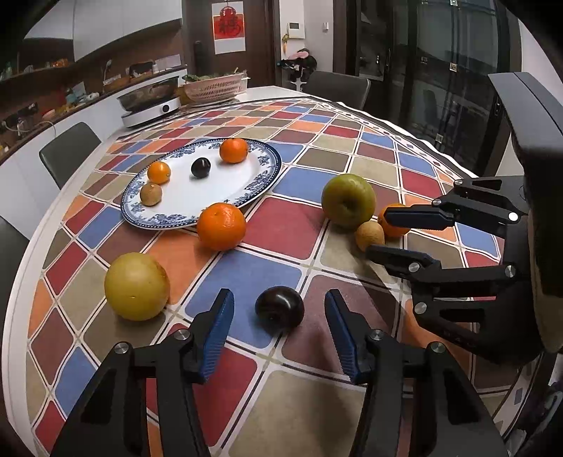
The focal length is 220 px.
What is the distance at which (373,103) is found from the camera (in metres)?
1.42

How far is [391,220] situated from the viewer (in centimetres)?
15.7

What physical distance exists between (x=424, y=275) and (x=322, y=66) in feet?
7.45

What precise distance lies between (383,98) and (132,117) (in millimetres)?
1668

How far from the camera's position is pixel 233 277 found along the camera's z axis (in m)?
0.16

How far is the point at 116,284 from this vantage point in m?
0.11

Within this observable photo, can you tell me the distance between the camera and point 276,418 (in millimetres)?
91

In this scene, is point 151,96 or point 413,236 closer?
point 413,236

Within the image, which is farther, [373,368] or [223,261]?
[223,261]

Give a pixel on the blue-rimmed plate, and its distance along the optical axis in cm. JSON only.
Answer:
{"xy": [269, 172], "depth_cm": 24.2}

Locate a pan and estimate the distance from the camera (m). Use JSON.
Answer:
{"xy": [149, 94], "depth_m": 0.522}

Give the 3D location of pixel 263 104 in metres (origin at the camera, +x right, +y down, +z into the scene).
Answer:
(-0.051, -0.434, 0.598)

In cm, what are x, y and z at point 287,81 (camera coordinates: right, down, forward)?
(9.1, -165.8, 183.4)

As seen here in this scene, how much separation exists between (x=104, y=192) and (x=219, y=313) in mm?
343

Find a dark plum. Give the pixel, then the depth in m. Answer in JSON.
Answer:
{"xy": [280, 309], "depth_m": 0.119}

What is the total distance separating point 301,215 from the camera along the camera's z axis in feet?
0.68

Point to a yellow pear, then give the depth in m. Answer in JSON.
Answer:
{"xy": [136, 287], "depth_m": 0.112}

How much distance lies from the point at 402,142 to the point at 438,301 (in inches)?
16.17

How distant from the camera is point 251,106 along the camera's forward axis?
0.58m

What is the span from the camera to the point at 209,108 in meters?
0.62

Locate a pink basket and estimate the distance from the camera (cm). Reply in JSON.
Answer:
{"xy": [215, 88], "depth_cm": 59.5}
